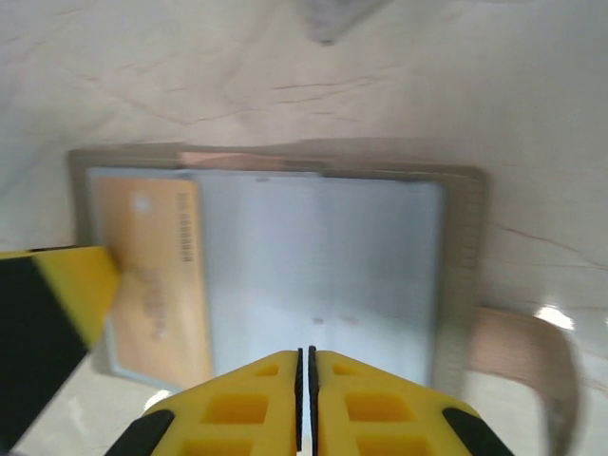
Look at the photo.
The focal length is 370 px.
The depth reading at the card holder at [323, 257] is twelve centimetres.
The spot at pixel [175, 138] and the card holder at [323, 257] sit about seven centimetres from each other.
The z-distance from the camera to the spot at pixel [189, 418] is six centimetres.
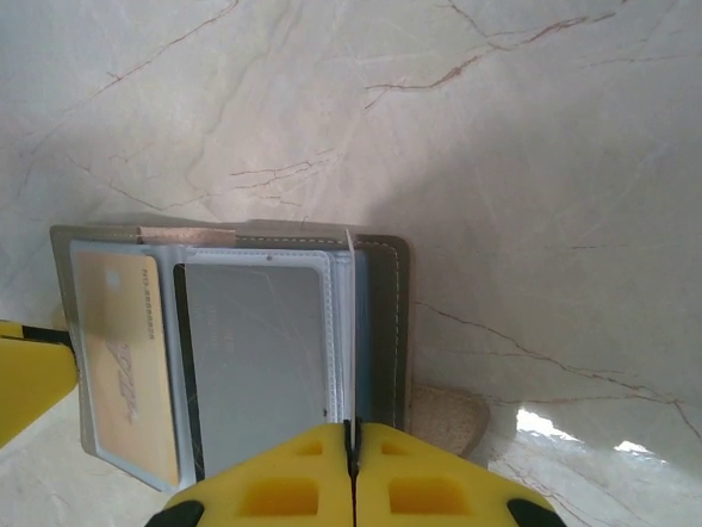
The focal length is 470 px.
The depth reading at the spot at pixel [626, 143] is ten centimetres.
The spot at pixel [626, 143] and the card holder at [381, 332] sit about seven centimetres from each other.
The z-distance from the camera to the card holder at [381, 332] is thirteen centimetres.
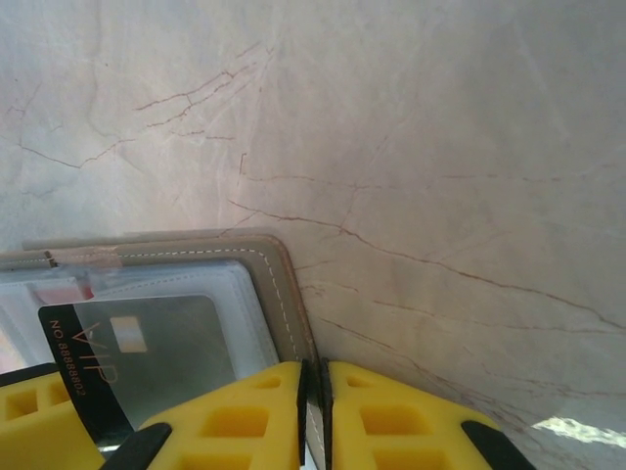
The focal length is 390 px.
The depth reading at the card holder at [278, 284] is nine centimetres.
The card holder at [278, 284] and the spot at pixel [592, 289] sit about six centimetres from each other.
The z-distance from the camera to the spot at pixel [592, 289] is six centimetres.
